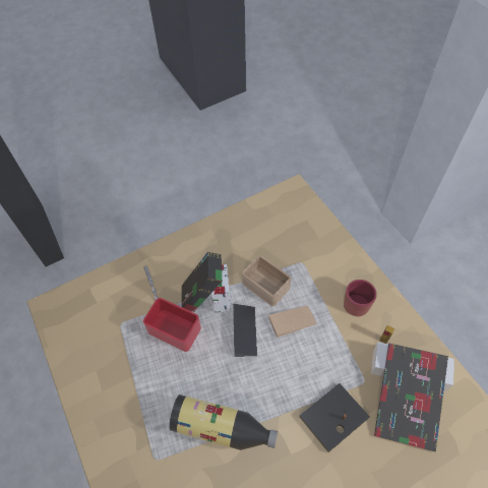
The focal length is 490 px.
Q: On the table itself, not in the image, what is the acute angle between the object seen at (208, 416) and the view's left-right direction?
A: 13°
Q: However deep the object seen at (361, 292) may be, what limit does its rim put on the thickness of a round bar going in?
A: 2.1 in
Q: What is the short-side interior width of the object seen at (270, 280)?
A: 2.1 in
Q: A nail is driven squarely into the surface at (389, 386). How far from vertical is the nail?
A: 20°
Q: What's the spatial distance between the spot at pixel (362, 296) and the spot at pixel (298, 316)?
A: 5.8 in
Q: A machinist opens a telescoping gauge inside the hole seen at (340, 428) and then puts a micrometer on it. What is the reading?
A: 0.6 in
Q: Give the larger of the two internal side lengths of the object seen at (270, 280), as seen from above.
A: 3.2 in
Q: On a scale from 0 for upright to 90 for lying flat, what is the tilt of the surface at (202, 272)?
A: 28°
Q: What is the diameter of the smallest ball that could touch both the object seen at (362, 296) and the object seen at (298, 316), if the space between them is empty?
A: 2.7 in
